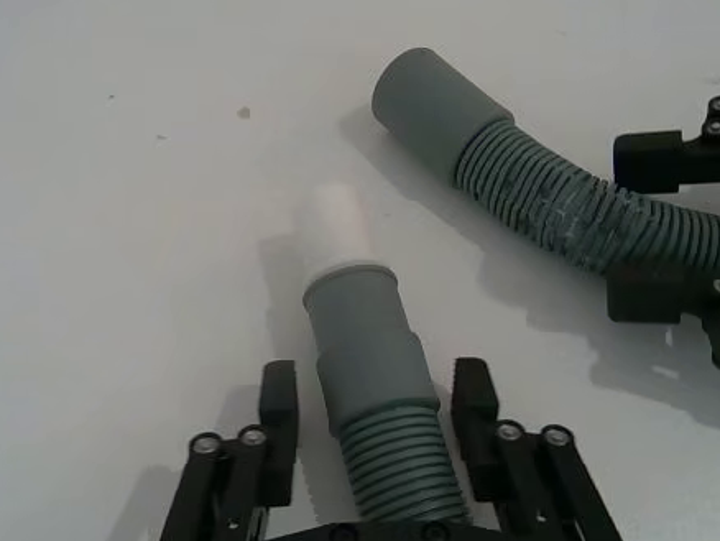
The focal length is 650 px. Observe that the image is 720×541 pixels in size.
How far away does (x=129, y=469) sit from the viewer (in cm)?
16.6

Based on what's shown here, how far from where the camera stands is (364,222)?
181mm

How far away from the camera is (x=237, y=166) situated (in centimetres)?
22.1

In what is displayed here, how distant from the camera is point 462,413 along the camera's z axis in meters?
0.149

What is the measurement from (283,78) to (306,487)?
152 millimetres

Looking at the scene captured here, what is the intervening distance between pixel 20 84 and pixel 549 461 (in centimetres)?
23.2

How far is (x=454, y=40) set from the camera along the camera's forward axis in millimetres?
254

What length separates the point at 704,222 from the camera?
172 millimetres

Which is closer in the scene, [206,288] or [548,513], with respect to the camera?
[548,513]

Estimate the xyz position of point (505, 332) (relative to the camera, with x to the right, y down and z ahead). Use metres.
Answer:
(0.041, 0.018, 0.184)

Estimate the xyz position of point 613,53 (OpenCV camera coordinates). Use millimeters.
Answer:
(95, -81, 246)

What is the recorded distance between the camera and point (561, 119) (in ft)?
0.751

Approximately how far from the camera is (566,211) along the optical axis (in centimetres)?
18.2

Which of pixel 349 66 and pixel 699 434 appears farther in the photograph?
pixel 349 66

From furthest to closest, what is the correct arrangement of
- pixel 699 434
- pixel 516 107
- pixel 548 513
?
pixel 516 107
pixel 699 434
pixel 548 513

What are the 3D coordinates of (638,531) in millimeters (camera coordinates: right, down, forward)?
(67, 63, 152)

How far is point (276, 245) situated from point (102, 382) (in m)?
0.065

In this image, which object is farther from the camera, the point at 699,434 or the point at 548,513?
the point at 699,434

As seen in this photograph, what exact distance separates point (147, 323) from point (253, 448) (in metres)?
0.070

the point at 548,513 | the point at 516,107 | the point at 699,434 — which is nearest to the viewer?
the point at 548,513

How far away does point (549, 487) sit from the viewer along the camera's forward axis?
0.426 feet

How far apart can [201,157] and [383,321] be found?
10.1 centimetres

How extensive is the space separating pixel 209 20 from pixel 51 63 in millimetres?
63
